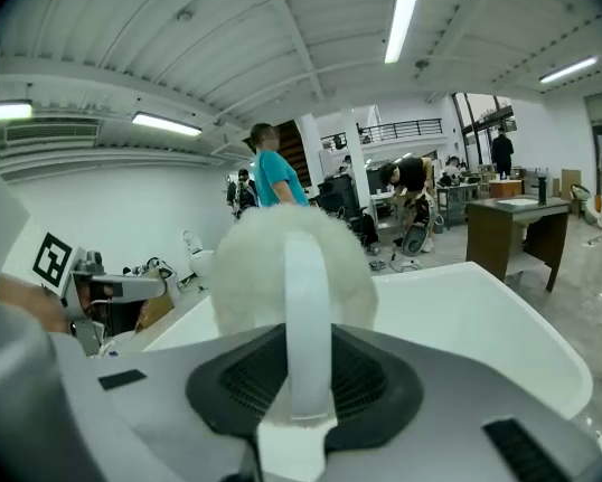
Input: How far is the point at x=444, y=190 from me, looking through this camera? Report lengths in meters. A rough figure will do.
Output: 2.18m
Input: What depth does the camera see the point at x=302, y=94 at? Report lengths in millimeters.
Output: 2384mm
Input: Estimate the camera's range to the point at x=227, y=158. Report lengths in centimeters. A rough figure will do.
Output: 383cm
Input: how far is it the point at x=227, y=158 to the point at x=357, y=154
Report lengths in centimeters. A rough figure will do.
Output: 313cm
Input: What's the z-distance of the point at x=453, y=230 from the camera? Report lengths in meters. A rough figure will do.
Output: 2.19m
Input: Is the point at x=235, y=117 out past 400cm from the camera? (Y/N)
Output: N
